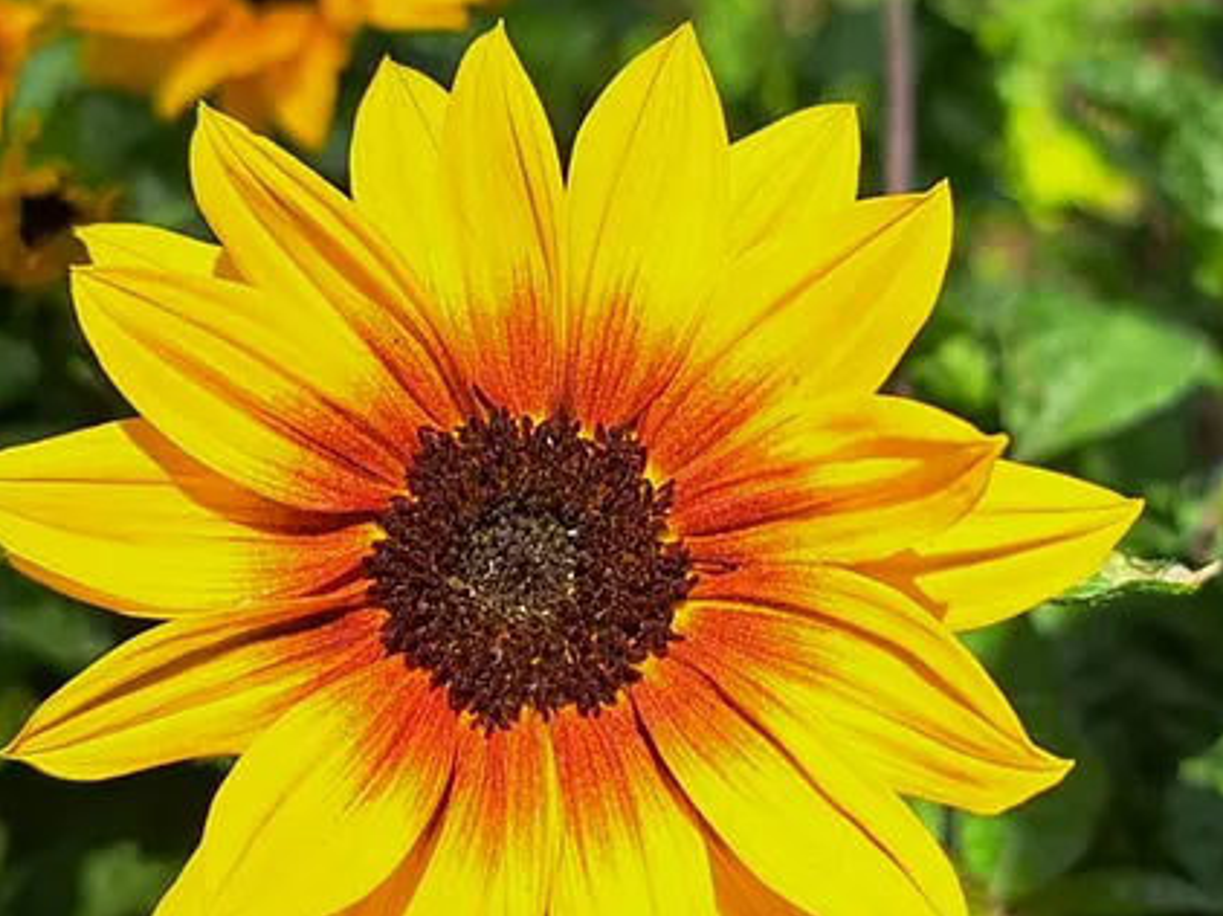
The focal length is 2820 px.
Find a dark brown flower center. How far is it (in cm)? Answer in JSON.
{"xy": [528, 566], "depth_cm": 32.5}
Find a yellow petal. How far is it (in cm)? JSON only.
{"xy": [514, 902], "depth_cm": 30.4}
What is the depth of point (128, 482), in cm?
30.8
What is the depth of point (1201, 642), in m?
0.389
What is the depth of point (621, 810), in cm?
31.1
